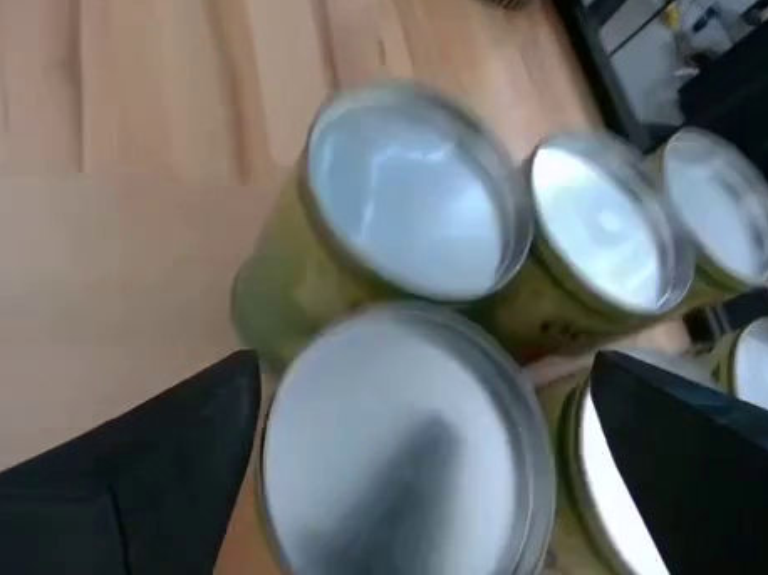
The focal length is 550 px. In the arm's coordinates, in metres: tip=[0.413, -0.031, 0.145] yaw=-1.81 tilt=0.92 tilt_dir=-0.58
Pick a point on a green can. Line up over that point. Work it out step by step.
Green can: at (601, 280)
Going straight down, the gripper lands at: (407, 386)
Error right in the image ≈ 0.065 m
Error up in the image ≈ 0.041 m
Image right, in the arm's axes = (cos(yaw), sin(yaw)) = (cos(-1.81), sin(-1.81)) = (-0.237, -0.972)
Image up, in the arm's axes = (-sin(yaw), cos(yaw)) = (0.972, -0.237)
Move = error right × image right + error up × image up = 0.065 × (-0.237, -0.972) + 0.041 × (0.972, -0.237) = (0.024, -0.073) m
Target = tip + move = (0.413, -0.031) + (0.024, -0.073) = (0.437, -0.104) m
Distance to move = √(0.024² + (-0.073)²) = 0.077 m
Lined up before moving (within 0.02 m)? 0.077 ≥ 0.02, so no
